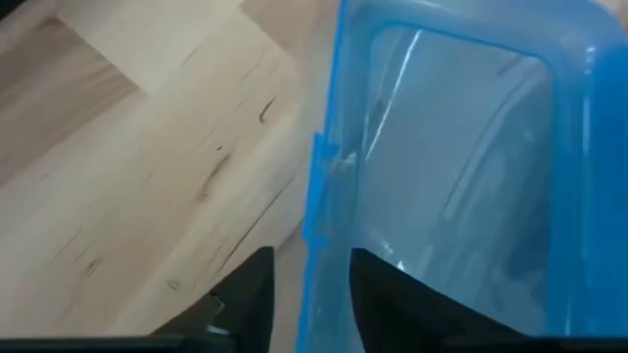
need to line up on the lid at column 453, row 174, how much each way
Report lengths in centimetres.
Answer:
Right by 7.2 centimetres / up by 1.0 centimetres.
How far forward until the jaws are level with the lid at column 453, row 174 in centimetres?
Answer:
Approx. 6.6 centimetres.
